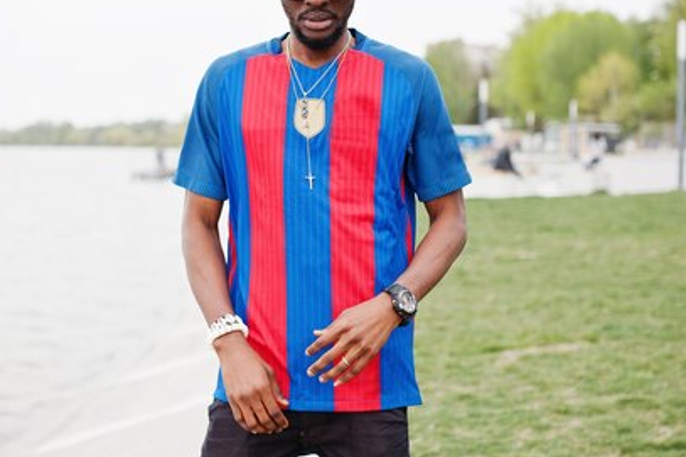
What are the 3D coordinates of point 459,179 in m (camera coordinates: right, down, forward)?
(0.32, -0.13, 2.49)

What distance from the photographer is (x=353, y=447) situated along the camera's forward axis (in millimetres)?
2375

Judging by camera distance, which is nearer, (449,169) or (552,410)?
(449,169)

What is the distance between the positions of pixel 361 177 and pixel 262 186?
264mm

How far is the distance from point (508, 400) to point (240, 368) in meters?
4.27

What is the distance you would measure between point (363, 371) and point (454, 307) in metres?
7.61

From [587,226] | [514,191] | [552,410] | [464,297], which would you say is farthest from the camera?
[514,191]

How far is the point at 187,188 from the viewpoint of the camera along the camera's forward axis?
99.4 inches

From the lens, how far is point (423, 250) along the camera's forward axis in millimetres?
2446

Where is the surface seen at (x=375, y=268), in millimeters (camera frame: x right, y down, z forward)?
(84, 105, 2382)

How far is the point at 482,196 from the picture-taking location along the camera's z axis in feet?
85.3

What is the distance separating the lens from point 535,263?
12601 mm

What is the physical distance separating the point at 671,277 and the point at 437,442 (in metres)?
6.31

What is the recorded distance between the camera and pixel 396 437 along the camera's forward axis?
94.2 inches

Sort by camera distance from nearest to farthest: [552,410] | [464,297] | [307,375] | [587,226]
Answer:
[307,375]
[552,410]
[464,297]
[587,226]

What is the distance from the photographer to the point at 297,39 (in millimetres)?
2443

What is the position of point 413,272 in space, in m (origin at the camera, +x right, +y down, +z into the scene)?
(0.19, 0.12, 2.40)

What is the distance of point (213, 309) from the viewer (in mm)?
2414

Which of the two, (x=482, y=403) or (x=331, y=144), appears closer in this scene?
(x=331, y=144)

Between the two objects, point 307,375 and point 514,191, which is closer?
point 307,375

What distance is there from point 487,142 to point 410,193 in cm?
6585

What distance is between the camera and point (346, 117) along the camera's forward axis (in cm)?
238

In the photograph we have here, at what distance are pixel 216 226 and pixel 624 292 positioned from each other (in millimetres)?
8180
